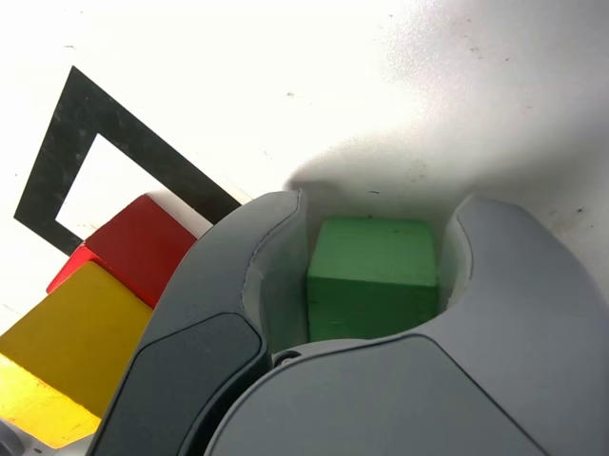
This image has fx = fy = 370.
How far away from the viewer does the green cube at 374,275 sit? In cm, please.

approx. 11.3 centimeters

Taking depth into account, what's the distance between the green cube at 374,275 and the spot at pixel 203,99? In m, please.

approx. 0.088 meters

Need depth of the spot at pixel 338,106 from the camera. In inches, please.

approx. 5.0 inches

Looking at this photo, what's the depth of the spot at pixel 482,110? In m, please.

approx. 0.118 meters

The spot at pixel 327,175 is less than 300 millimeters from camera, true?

yes

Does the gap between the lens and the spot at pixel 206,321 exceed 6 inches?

no

